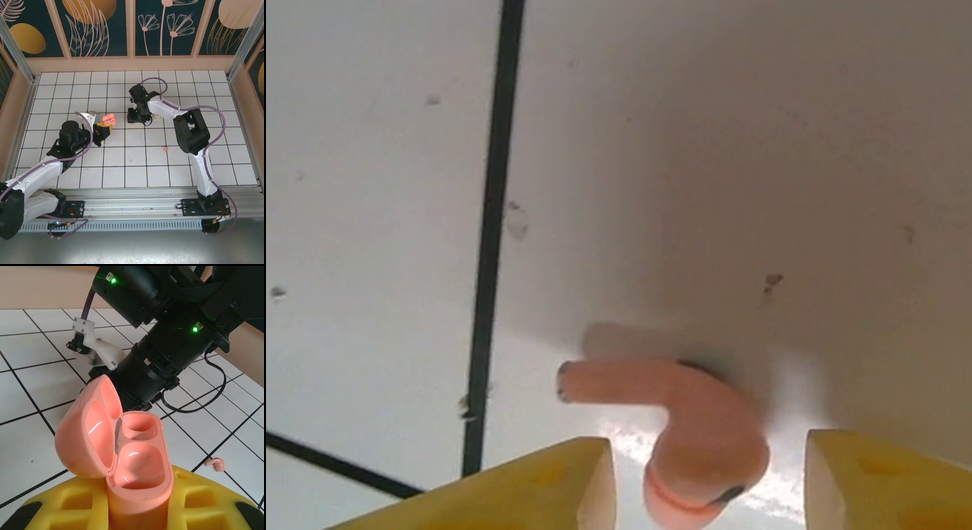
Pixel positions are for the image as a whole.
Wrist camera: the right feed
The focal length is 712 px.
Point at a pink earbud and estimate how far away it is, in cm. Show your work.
Position in the image: (676, 442)
Edges: (625, 359), (733, 498)
Size in the image = sqrt((733 - 625)**2 + (498 - 359)**2) = 176 px
Actual size ~ 2.5 cm
Depth = focal length * actual size / size in the image = 712 * 2.5 / 176 = 10.1 cm
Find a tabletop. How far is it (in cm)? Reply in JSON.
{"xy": [925, 130], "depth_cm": 8.9}
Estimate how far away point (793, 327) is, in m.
0.099
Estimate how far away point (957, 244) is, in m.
0.090
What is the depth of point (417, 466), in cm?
12.5
